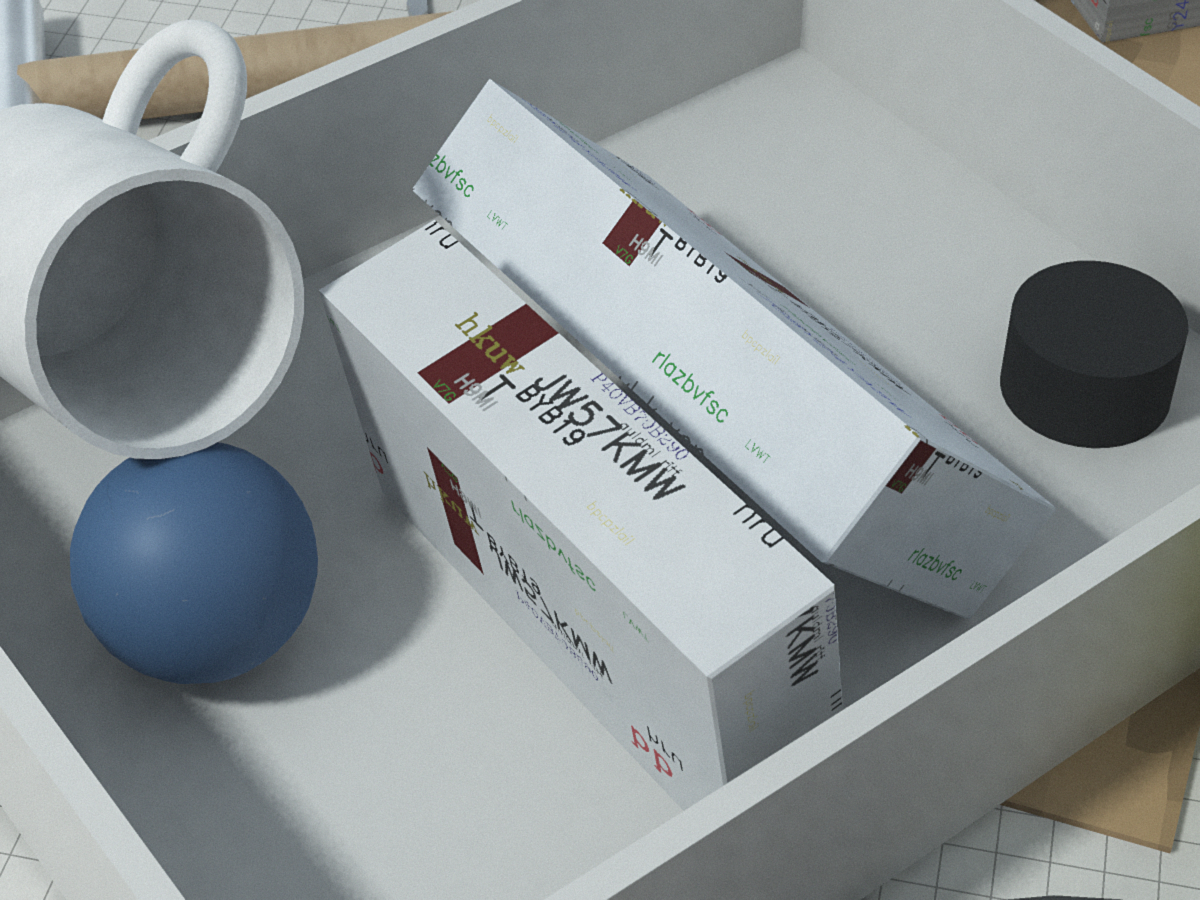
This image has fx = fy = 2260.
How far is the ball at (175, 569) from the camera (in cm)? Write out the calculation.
Physical size ≈ 6.5 cm
Endpoints: (72, 587), (316, 545)
Size in pixels = √((316 - 72)² + (587 - 545)²) = 248 px
Distance = focal length × physical size / size in pixels = 2260 × 6.5 / 248 = 59.2 cm
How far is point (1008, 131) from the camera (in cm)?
76.2
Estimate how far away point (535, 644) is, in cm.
63.0
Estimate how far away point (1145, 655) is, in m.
0.605
